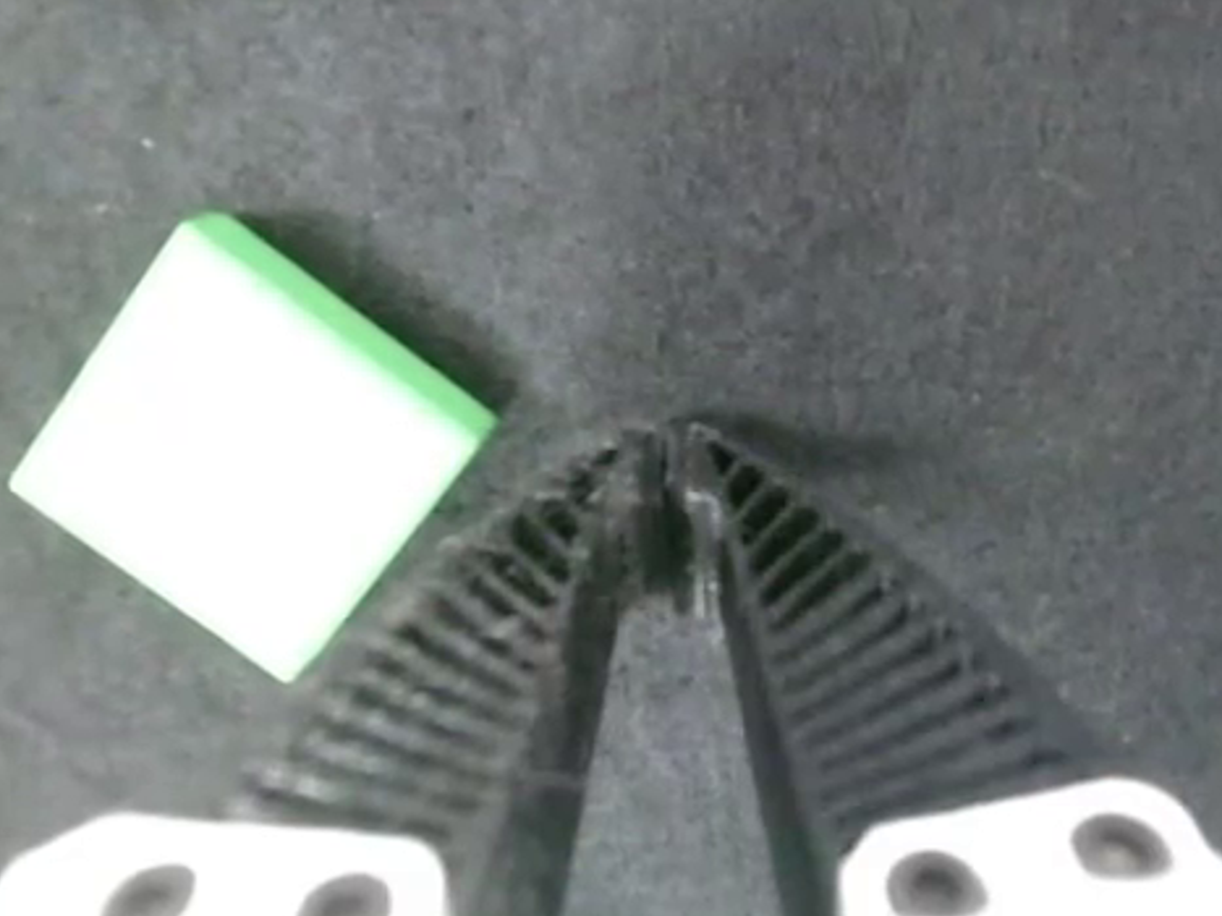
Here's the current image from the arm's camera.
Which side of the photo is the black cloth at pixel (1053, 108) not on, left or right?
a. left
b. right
a
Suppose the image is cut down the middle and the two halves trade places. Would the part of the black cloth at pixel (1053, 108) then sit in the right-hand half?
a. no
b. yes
a
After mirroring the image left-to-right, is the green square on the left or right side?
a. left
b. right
b
